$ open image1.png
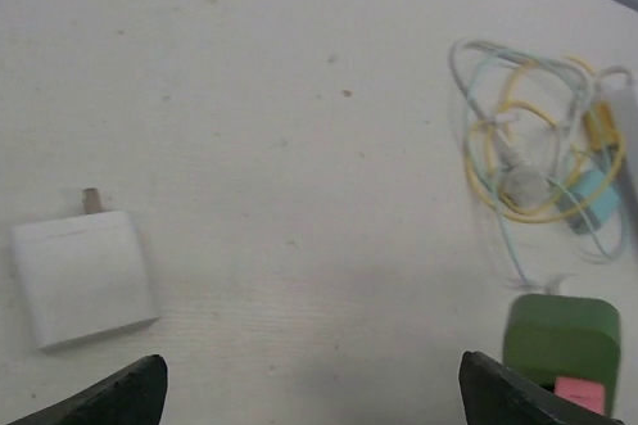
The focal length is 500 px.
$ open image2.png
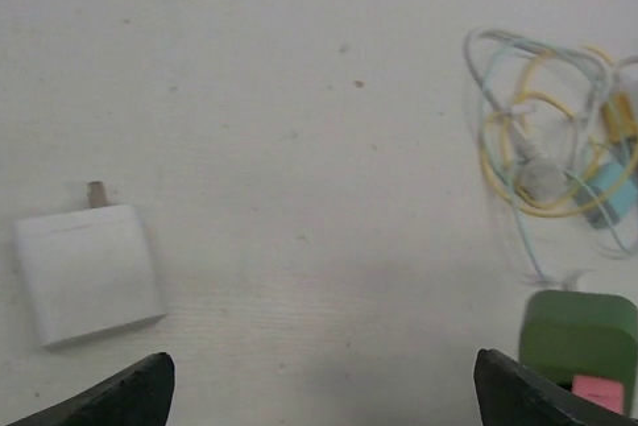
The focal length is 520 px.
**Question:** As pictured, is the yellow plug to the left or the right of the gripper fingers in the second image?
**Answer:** right

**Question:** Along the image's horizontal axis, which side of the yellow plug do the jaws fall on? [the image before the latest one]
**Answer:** left

